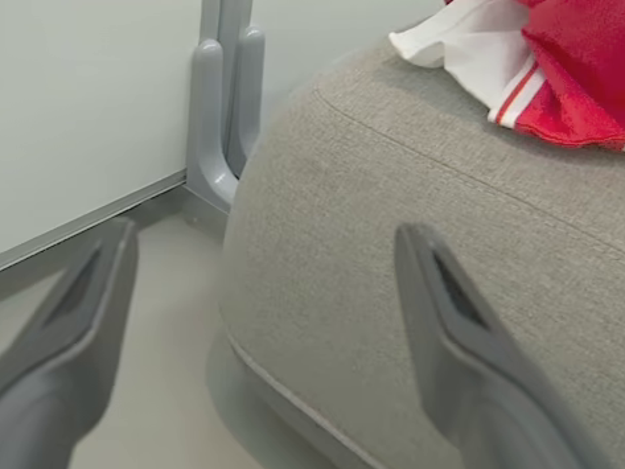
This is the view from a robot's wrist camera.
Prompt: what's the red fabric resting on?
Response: the grey upholstered seat

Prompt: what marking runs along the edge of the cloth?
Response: red and white stripes

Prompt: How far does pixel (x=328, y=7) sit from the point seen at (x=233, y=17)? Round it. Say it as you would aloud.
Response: Eighteen centimetres.

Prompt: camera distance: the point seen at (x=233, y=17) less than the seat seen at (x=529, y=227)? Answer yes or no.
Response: No.

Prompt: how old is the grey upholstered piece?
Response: can't tell from the photo

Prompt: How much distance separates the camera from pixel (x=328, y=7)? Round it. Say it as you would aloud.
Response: Eighty-two centimetres.

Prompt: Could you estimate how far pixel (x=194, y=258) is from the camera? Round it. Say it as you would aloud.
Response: Seventy-five centimetres.

